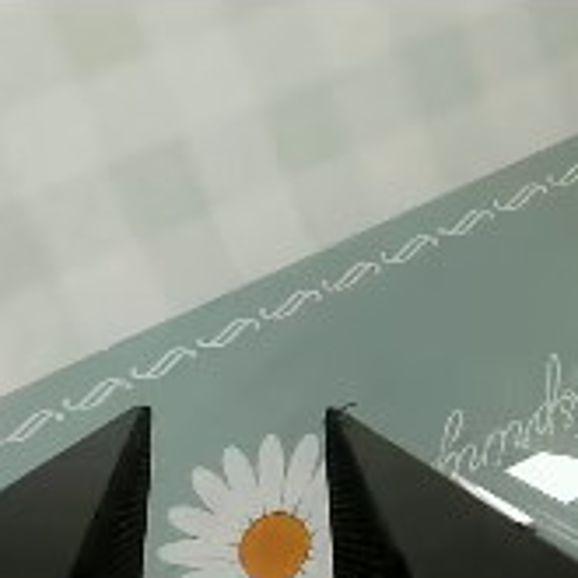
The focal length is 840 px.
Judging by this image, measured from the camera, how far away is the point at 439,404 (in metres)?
0.444

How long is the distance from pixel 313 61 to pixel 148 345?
0.156m

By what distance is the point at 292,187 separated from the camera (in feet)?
1.338

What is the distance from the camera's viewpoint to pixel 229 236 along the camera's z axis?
40.0 centimetres

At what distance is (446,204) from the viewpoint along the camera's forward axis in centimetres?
43.4

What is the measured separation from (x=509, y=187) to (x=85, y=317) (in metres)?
0.227

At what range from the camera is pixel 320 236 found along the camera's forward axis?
0.414 meters

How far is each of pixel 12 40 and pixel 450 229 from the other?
229 mm

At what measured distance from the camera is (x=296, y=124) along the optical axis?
40.6 cm

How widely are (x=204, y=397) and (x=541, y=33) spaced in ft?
0.832

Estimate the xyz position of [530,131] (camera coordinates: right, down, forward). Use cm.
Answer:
(12.5, -8.2, 44.6)

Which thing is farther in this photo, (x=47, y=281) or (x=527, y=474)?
(x=527, y=474)

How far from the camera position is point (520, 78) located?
0.441 metres

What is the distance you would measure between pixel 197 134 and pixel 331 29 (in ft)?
0.273

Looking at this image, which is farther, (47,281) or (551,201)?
(551,201)

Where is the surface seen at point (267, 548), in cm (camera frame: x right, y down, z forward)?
(-1.1, 13.0, 42.0)

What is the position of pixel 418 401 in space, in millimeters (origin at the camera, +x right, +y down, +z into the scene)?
(67, 58, 439)

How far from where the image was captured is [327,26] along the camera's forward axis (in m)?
0.406

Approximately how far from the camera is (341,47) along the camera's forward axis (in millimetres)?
409

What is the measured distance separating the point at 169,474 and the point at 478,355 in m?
0.172
